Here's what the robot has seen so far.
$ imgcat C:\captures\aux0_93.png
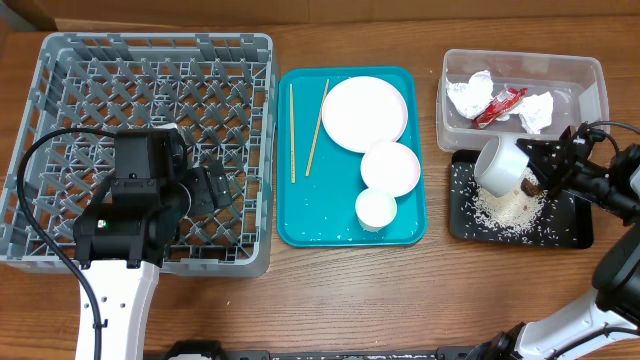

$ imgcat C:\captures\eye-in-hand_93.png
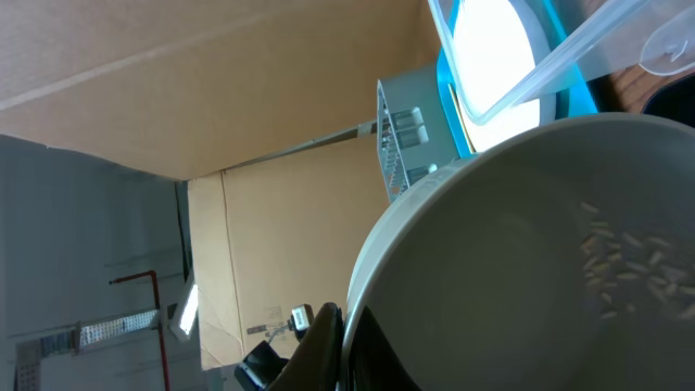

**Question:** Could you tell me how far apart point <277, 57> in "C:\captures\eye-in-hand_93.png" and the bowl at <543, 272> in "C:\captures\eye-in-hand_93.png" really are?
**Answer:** 0.590 meters

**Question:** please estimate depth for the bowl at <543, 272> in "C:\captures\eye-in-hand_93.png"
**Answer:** 0.131 meters

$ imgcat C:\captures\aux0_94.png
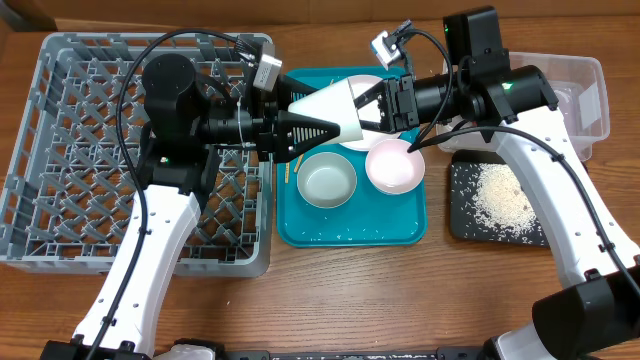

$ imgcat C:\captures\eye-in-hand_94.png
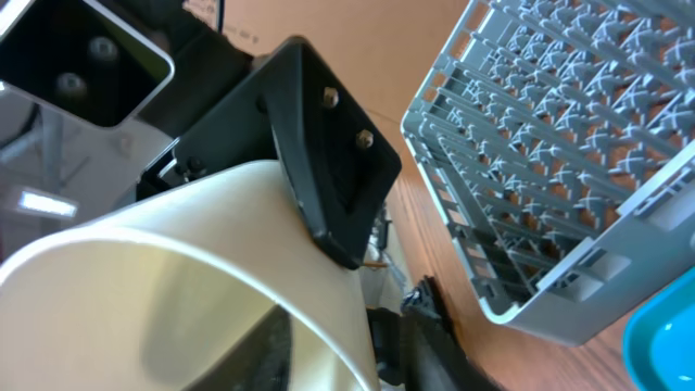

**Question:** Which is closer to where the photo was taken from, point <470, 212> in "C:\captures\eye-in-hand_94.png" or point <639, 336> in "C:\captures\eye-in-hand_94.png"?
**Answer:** point <639, 336> in "C:\captures\eye-in-hand_94.png"

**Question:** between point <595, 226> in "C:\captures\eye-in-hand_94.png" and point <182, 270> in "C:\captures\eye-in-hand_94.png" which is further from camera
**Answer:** point <595, 226> in "C:\captures\eye-in-hand_94.png"

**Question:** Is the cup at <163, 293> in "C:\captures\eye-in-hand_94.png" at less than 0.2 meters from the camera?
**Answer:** yes

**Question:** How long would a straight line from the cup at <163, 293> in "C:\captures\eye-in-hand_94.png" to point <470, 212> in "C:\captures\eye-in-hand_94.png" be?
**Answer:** 0.482 meters

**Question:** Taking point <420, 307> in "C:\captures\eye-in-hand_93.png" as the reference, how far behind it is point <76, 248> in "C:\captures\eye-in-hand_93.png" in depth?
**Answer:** 2.359 meters

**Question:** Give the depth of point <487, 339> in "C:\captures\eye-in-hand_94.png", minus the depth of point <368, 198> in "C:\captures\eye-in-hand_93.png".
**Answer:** -0.711 meters

